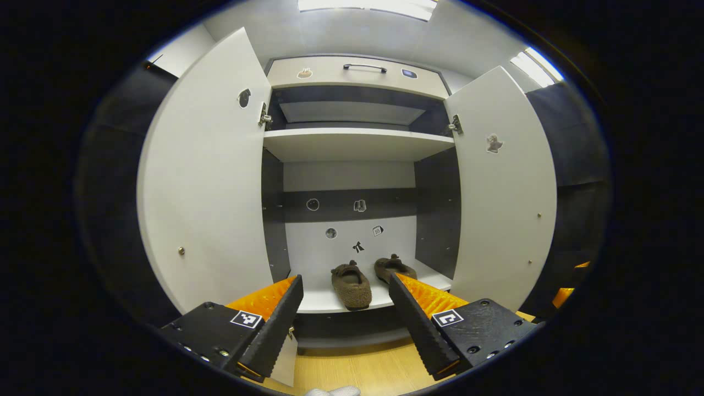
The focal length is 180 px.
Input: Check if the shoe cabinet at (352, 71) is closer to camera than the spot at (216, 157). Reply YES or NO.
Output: NO
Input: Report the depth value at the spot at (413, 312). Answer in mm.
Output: It's roughly 84 mm from the lens.
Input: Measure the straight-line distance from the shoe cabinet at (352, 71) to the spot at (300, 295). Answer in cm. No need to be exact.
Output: About 51 cm, straight-line.
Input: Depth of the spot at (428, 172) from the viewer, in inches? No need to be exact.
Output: The camera is 21 in from the spot at (428, 172).
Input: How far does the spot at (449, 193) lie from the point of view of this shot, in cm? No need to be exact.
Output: 44 cm, roughly.
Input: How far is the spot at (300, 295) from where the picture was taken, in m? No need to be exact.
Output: The depth is 0.13 m.
